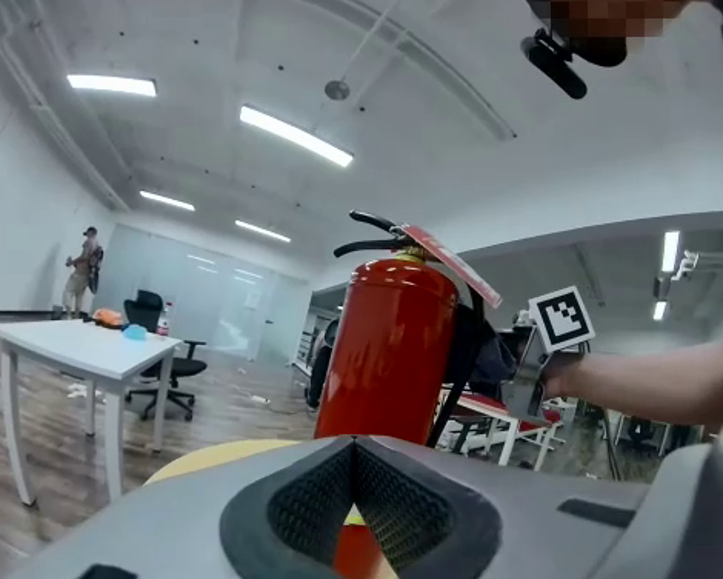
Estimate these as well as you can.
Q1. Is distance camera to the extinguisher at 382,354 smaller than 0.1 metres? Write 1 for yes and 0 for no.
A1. 0

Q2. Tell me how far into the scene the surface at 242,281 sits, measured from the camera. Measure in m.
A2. I'd say 5.423 metres.

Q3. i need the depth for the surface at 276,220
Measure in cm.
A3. About 574.7 centimetres.

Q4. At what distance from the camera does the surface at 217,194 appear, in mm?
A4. It's about 4889 millimetres away.

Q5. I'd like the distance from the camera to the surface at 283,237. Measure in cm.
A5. Estimated at 497.6 centimetres.

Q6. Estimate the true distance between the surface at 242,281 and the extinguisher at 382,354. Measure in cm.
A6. It's about 600.5 centimetres.

